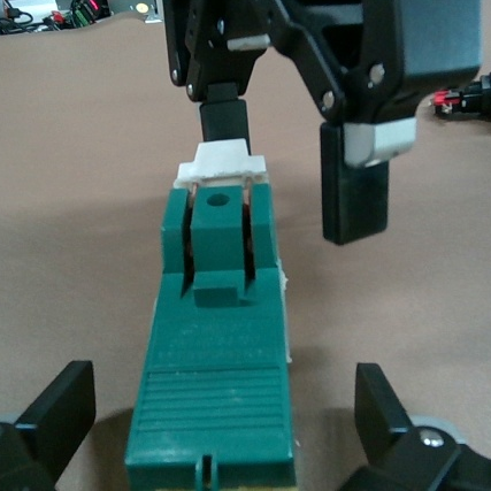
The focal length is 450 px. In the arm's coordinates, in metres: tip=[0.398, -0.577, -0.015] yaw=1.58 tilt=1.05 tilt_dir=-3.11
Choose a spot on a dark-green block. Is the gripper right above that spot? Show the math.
Dark-green block: at (215, 366)
Going straight down, the gripper lands at: (224, 388)
Error right in the picture ≈ 0.002 m
Error up in the picture ≈ -0.019 m (measured parallel to the ground, though from here the point appears above the landing spot)
Picture right, in the arm's axes = (cos(yaw), sin(yaw)) = (cos(1.58), sin(1.58)) = (-0.009, 1.000)
Picture up, in the arm's axes = (-sin(yaw), cos(yaw)) = (-1.000, -0.009)
Move = error right × picture right + error up × picture up = 0.002 × (-0.009, 1.000) + (-0.019) × (-1.000, -0.009) = (0.019, 0.002) m
New position = tip + move = (0.398, -0.577) + (0.019, 0.002) = (0.417, -0.575) m
Length of the move = √(0.019² + 0.002²) = 0.019 m
Lined up (within 0.02 m)? 0.019 < 0.02, so yes
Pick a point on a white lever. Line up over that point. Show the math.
White lever: at (222, 163)
Going straight down, the gripper lands at: (224, 388)
Error right in the picture ≈ 0.003 m
Error up in the picture ≈ 0.068 m
Picture right, in the arm's axes = (cos(yaw), sin(yaw)) = (cos(1.58), sin(1.58)) = (-0.009, 1.000)
Picture up, in the arm's axes = (-sin(yaw), cos(yaw)) = (-1.000, -0.009)
Move = error right × picture right + error up × picture up = 0.003 × (-0.009, 1.000) + 0.068 × (-1.000, -0.009) = (-0.068, 0.002) m
New position = tip + move = (0.398, -0.577) + (-0.068, 0.002) = (0.330, -0.575) m
Length of the move = √((-0.068)² + 0.002²) = 0.068 m
Lined up to begin with (within 0.02 m)? 0.068 ≥ 0.02, so no
